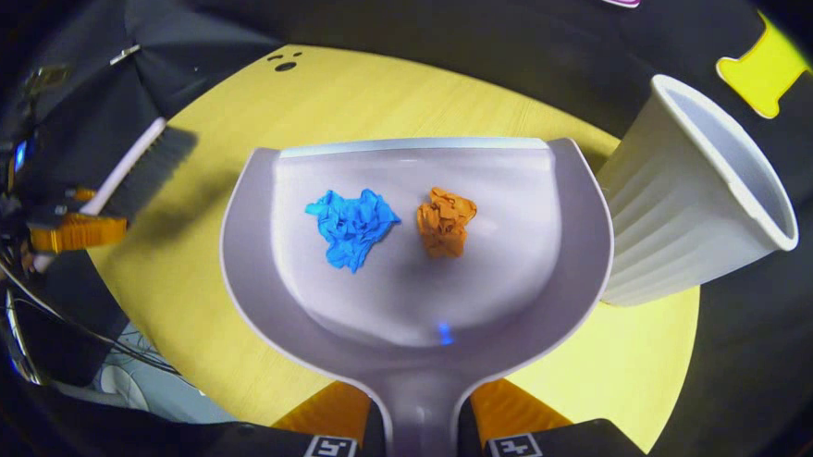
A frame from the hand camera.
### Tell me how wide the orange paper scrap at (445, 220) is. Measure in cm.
3.0

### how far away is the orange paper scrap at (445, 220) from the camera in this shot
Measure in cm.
16.1

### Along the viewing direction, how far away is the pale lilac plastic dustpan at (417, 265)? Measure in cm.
15.6

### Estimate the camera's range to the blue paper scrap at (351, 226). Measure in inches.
6.4

